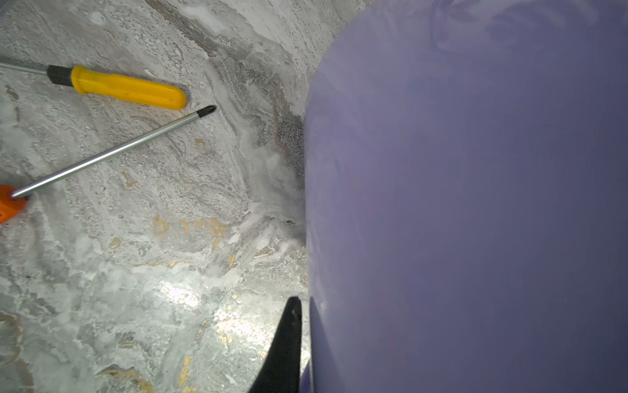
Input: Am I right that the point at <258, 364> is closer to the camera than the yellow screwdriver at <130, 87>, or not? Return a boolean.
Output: false
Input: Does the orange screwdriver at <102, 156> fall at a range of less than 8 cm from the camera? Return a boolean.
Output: false
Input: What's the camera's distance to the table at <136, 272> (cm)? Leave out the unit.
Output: 16.8
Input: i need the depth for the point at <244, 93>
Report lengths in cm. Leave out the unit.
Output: 19.0
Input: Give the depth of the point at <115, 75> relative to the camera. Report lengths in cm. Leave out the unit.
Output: 15.8
